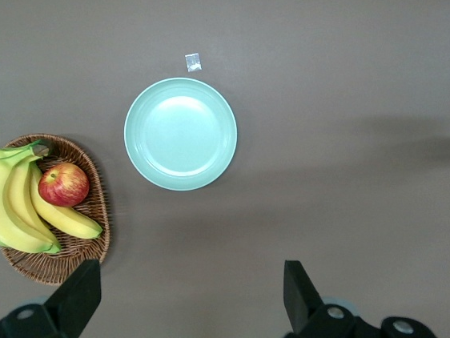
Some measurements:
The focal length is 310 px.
[INFO] end effector line-up move for the small pale scrap seen at 193,63: 2.6 cm left; 18.0 cm up
[INFO] TCP correction for the plate seen at 181,127: 4.7 cm left; 6.6 cm up
